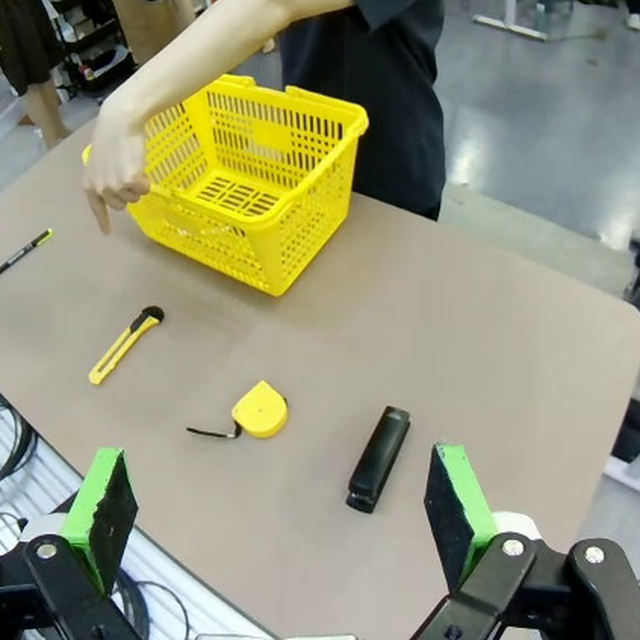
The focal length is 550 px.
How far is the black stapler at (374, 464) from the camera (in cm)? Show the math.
Actual span ≈ 12.3 cm
Edges: (355, 509), (400, 408)
Apparent span = √((400 - 355)² + (509 - 408)²) = 111 px
Depth = focal length × actual span / apparent span = 550 × 12.3 / 111 = 60.9 cm
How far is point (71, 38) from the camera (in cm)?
289.1
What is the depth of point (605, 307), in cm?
66.7
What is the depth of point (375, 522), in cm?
55.5
